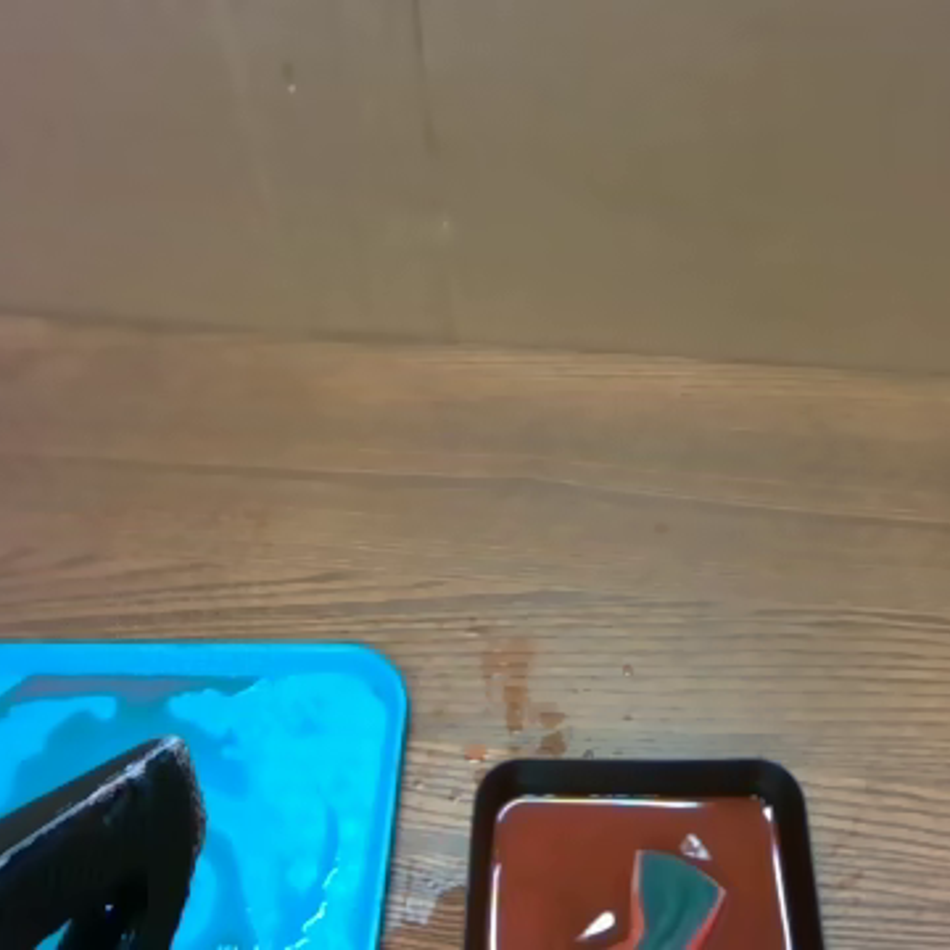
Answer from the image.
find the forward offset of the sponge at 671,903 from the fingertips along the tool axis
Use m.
around 0.262 metres
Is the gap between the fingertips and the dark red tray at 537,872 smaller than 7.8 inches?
nope
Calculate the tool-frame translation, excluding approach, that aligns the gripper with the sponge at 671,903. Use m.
0.035 metres right, then 0.347 metres down
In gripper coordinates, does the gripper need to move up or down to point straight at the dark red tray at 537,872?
down
